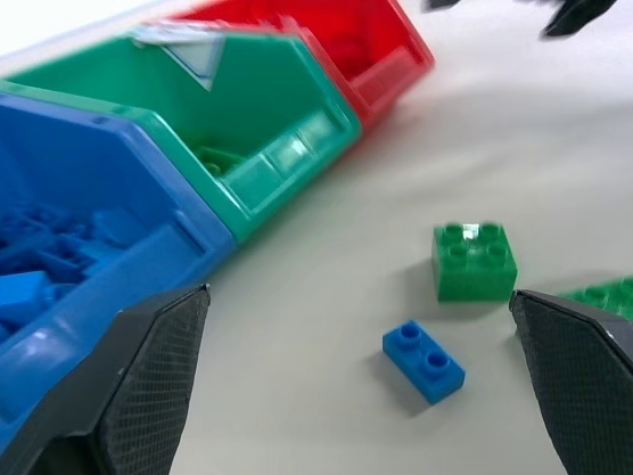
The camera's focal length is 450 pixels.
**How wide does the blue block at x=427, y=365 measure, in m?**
About 0.016 metres across.

